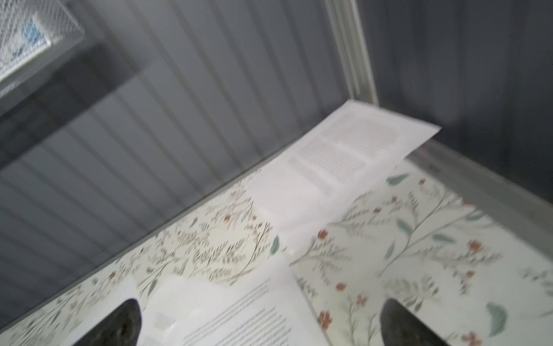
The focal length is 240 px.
Estimate the camera's range to point [203, 328]. Use centimetres. Leave out the unit.
33.0
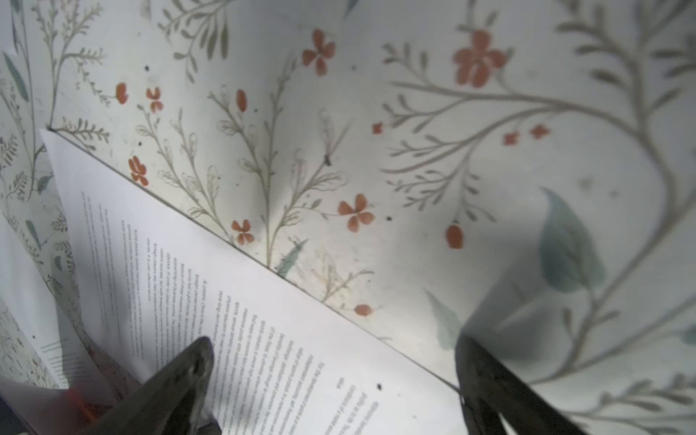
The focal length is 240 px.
Estimate the camera's range to point [238, 138]. Use centimetres. Leave out the unit.
10.8
